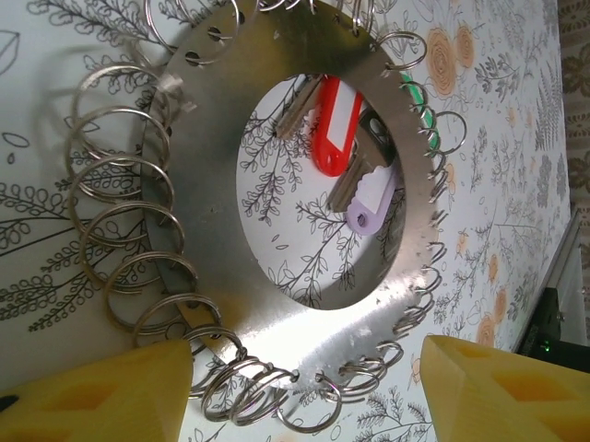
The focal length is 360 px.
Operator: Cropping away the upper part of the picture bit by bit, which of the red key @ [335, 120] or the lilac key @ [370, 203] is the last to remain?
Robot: the lilac key
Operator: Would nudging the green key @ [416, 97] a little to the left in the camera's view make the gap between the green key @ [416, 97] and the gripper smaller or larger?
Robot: smaller
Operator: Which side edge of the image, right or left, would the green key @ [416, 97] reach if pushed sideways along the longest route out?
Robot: left
